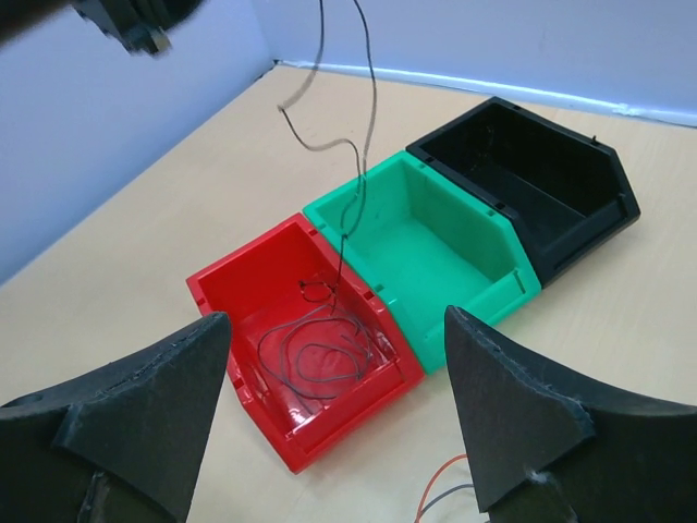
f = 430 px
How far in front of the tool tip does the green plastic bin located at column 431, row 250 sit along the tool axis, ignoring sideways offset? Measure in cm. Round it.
21 centimetres from the fingertips.

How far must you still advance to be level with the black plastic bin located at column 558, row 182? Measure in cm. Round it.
Still 25 centimetres.

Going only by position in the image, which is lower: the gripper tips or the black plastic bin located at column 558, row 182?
The gripper tips are lower in the image.

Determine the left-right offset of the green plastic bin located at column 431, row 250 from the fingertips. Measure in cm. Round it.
9 centimetres to the right or so.

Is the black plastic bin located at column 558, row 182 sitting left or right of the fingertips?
right

